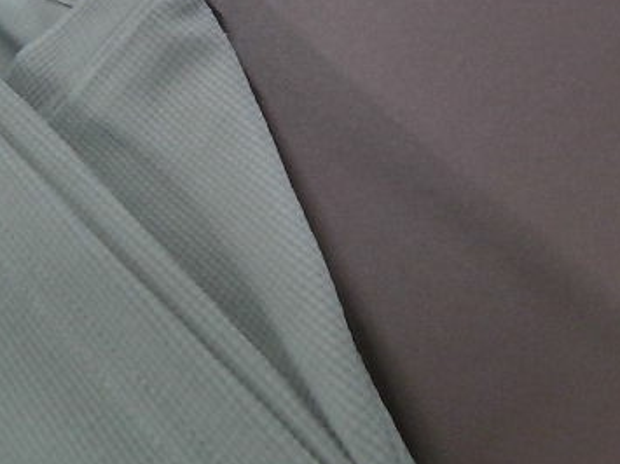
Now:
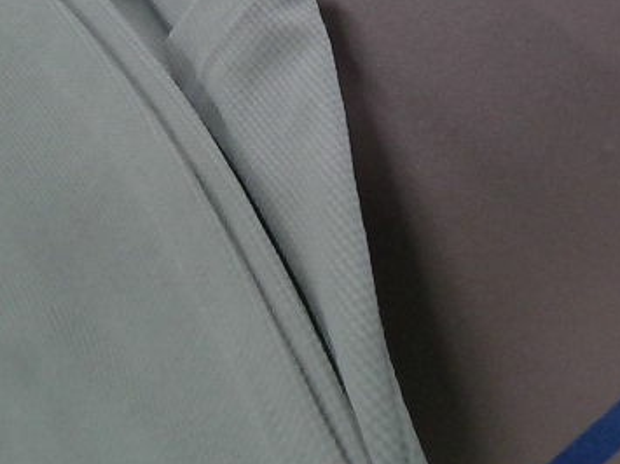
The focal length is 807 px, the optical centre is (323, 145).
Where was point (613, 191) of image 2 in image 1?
out of view
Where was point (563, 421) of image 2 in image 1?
out of view
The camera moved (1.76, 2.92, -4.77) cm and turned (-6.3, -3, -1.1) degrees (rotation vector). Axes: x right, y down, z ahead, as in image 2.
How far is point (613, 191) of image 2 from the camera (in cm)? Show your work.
Same point in image 1: out of view, so can't triangulate
Estimated depth ≈ 23.7 cm
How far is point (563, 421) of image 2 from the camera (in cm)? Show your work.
Same point in image 1: out of view, so can't triangulate
Estimated depth ≈ 23.4 cm
